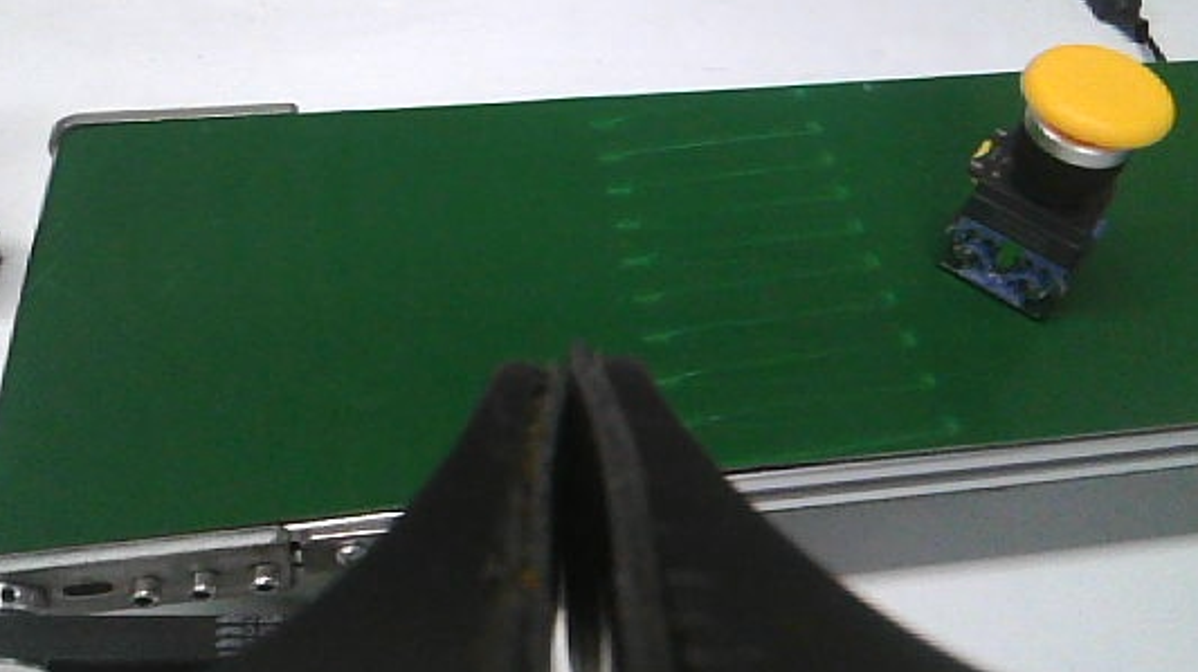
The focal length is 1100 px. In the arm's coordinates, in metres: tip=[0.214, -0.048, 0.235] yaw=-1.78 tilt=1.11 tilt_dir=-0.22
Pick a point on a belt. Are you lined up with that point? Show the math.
Belt: pixel (403, 342)
Going straight down, the gripper lands: below the picture
Offset right in the picture ≈ -0.035 m
Offset up in the picture ≈ 0.127 m
Picture right, in the arm's axes = (cos(yaw), sin(yaw)) = (cos(-1.78), sin(-1.78)) = (-0.208, -0.978)
Picture up, in the arm's axes = (-sin(yaw), cos(yaw)) = (0.978, -0.208)
Move = offset right * picture right + offset up * picture up = -0.035 * (-0.208, -0.978) + 0.127 * (0.978, -0.208) = (0.131, 0.008) m
Goal = tip + move = (0.214, -0.048) + (0.131, 0.008) = (0.345, -0.040) m
Length of the move = sqrt(0.131^2 + 0.008^2) = 0.131 m
Lined up (within 0.02 m)? 0.131 >= 0.02, so no
